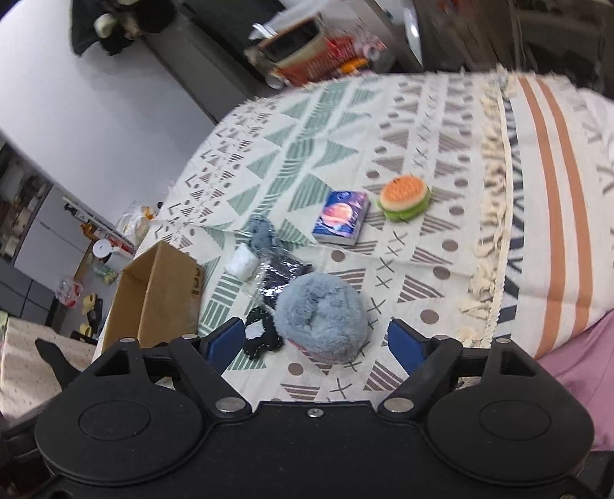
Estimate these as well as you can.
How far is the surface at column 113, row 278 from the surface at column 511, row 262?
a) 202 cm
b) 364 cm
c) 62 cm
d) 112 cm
a)
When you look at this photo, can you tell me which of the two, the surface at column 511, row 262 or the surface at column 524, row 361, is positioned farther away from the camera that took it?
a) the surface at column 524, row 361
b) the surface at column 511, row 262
b)
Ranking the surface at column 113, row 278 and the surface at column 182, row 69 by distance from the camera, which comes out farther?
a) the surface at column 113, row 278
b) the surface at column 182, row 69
a)
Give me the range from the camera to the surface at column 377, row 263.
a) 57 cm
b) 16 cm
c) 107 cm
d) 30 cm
d)
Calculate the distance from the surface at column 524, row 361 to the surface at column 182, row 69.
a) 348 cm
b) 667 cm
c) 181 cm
c)
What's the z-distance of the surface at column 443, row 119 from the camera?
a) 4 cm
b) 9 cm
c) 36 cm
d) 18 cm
c)
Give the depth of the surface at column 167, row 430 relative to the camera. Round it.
4 cm
